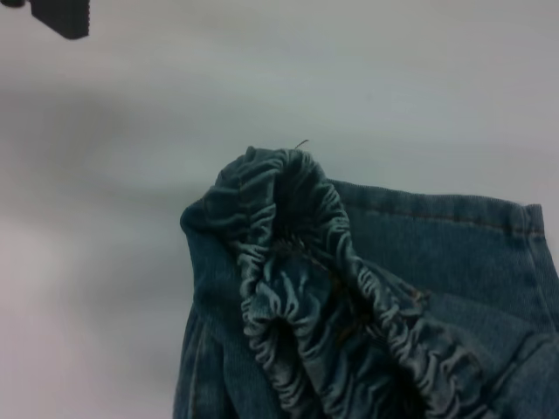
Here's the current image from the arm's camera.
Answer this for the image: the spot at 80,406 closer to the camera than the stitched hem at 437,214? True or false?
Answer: True
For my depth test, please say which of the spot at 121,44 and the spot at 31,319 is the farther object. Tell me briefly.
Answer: The spot at 121,44 is more distant.
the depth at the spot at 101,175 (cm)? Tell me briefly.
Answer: Roughly 28.8cm.
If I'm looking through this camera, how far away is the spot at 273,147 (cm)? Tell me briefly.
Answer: Close to 31.7cm.
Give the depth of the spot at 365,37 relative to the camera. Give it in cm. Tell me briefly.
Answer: Maybe 39.1cm.
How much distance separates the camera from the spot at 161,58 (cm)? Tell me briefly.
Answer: Somewhere near 34.7cm.
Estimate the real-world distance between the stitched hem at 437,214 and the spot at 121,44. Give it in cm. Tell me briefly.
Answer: It comes to 22.8cm.
